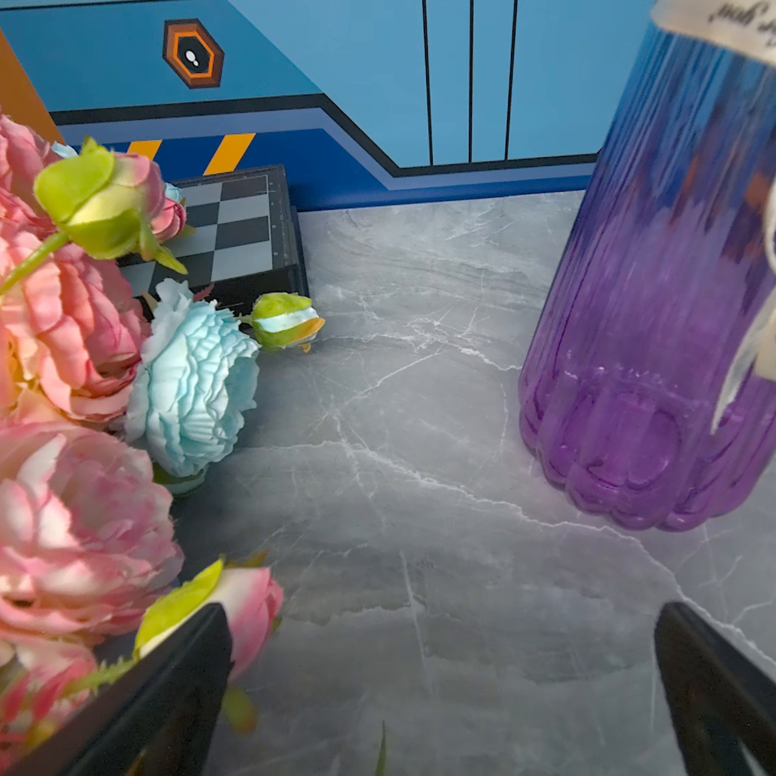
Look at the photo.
gripper aperture needed for the pale blue bloom near x=194, y=383?
1.9 inches or so.
Which has the larger depth value, the pale blue bloom near x=194, y=383 or the pink bud near x=253, y=606?
The farther one is the pale blue bloom.
Can you tell how far the chessboard near x=230, y=227 is from the camera?
Roughly 12.0 inches.
Report the depth value at the blooms near x=17, y=512.
4.1 inches, roughly.
